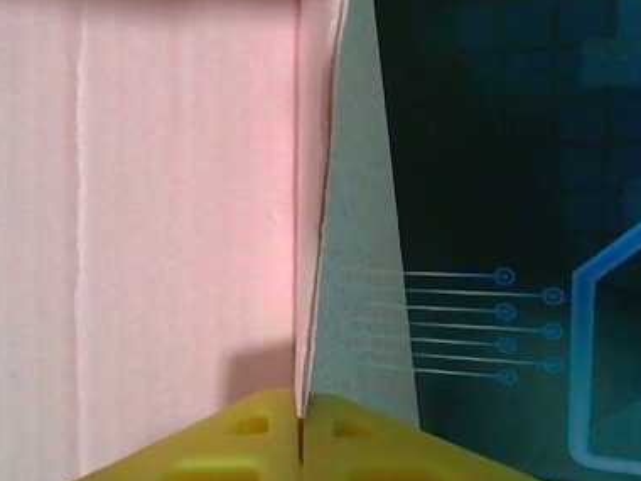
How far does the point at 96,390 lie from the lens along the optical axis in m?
0.125

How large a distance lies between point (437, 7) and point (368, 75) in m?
0.071

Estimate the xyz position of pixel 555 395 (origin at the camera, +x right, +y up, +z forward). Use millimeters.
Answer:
(213, -140, 621)

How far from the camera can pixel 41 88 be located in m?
0.112

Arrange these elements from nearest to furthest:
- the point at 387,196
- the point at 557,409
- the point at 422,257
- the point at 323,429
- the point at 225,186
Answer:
1. the point at 323,429
2. the point at 225,186
3. the point at 387,196
4. the point at 422,257
5. the point at 557,409

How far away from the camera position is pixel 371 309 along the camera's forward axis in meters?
0.491

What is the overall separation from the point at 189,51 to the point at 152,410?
0.219ft

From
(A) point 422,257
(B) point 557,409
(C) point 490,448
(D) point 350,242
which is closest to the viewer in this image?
(D) point 350,242

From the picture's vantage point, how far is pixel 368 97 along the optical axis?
0.466 m

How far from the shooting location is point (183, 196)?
0.390 ft

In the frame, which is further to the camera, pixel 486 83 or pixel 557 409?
pixel 557 409

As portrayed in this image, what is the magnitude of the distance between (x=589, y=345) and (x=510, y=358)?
0.069m

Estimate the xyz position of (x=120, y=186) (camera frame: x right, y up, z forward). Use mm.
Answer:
(-36, 10, 118)

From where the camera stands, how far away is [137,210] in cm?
11.9

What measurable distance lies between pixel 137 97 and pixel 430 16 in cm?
39.9

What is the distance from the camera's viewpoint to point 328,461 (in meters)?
0.073

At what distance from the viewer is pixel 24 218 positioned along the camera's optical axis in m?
0.118

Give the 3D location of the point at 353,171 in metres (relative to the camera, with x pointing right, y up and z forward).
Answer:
(0.021, 0.046, 0.432)

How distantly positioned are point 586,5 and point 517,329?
0.283 meters

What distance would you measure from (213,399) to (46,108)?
2.40 inches

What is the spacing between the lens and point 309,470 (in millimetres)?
72

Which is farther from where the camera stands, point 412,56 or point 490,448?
point 490,448

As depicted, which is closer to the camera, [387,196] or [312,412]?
[312,412]
